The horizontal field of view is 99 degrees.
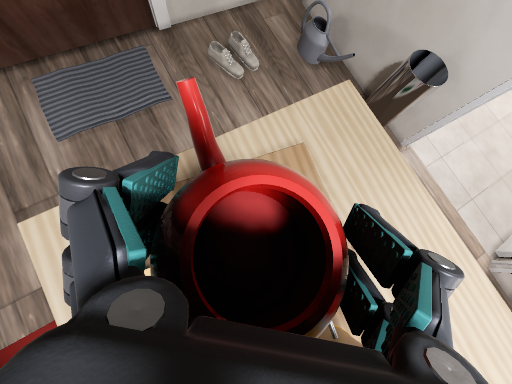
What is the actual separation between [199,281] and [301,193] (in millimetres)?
95

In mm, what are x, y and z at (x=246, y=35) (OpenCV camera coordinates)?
(-64, -1058, 1486)

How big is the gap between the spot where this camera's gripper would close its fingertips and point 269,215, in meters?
0.034

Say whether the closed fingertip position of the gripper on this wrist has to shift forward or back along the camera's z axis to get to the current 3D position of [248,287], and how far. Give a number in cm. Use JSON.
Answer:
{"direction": "forward", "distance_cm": 1.9}

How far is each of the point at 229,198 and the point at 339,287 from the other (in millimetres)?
93

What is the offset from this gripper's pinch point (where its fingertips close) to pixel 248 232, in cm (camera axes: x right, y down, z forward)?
(-0.7, 1.1, 2.8)

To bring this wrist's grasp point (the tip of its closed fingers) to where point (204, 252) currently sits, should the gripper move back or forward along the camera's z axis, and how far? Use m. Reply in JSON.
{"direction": "forward", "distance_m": 0.020}

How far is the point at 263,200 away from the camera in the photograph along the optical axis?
16.3cm

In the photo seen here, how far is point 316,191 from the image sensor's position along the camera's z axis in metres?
0.104

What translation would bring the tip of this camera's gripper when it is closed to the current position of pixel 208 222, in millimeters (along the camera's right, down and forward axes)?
(-34, 4, 25)

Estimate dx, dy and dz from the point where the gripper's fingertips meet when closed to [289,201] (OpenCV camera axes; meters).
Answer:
(0.022, -0.011, 0.028)

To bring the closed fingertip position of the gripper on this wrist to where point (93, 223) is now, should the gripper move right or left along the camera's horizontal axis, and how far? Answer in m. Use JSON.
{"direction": "left", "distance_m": 0.043}

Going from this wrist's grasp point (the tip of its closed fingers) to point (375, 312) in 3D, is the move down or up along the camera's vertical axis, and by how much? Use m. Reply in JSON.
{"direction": "down", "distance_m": 0.039}

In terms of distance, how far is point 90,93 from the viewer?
1.215 meters

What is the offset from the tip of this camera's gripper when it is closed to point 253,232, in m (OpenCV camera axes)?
(-0.003, 0.011, 0.028)

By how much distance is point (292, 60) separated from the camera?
4.902 feet

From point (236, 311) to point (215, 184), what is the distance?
0.307ft

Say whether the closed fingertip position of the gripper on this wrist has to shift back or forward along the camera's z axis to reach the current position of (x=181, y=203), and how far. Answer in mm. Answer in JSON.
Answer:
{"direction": "back", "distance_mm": 33}

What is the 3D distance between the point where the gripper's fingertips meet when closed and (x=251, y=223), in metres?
0.030

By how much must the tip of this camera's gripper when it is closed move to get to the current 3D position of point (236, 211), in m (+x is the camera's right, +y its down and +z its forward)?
(-0.015, -0.003, 0.030)
